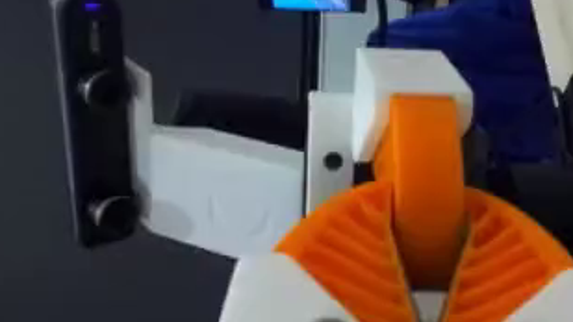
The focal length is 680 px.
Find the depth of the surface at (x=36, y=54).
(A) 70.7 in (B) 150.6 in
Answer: (A)
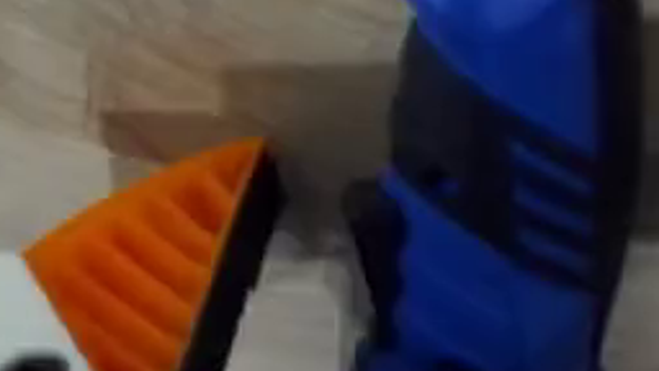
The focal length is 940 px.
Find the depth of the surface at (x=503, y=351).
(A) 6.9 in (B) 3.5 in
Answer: (A)
